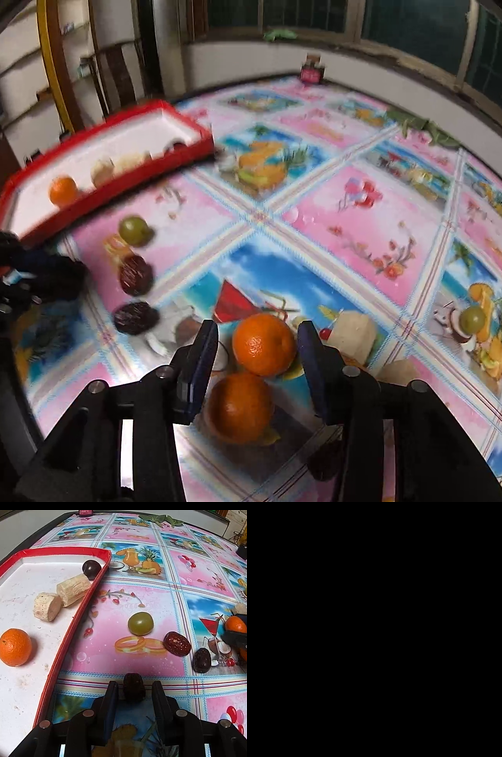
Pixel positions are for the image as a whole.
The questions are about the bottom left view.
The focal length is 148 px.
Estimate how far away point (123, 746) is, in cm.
10.2
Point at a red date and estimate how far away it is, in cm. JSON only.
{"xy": [177, 643], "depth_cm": 14.1}
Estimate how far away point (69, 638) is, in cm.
11.7
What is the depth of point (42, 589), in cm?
16.6
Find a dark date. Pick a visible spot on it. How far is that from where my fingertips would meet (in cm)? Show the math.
Where the fingertips would meet: pixel (134, 685), depth ≈ 13.1 cm
Dark date: pixel (133, 689), depth ≈ 11.7 cm
Ahead = object depth - fingertip depth = 11.7 - 13.1 = -1.4 cm
Right of the fingertips ≈ 0.0 cm
Down from the fingertips ≈ 0.0 cm
Distance = √(ahead² + right² + down²) = √((-1.4)² + 0.0² + 0.0²) = 1.4 cm
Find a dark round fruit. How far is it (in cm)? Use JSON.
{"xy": [91, 568], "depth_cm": 17.0}
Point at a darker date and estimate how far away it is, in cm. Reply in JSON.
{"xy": [202, 660], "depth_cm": 13.6}
